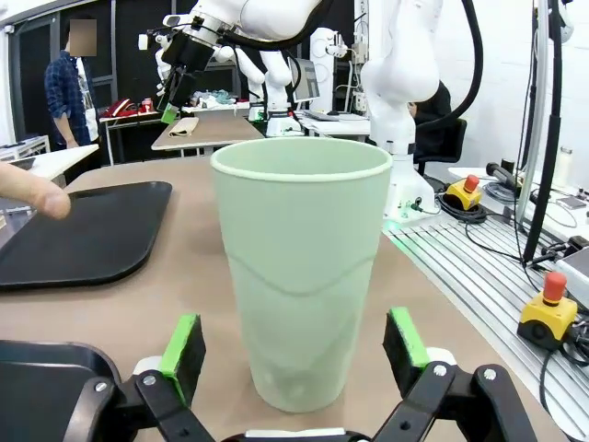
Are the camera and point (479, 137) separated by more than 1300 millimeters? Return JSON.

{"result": true}

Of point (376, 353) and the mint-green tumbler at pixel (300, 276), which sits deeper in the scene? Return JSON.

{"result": "point (376, 353)"}

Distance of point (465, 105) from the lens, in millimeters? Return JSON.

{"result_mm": 650}

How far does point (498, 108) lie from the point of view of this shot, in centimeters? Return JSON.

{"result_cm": 233.1}

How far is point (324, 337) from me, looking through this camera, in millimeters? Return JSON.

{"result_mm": 158}

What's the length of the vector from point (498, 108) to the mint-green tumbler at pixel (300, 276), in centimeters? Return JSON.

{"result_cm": 297.7}

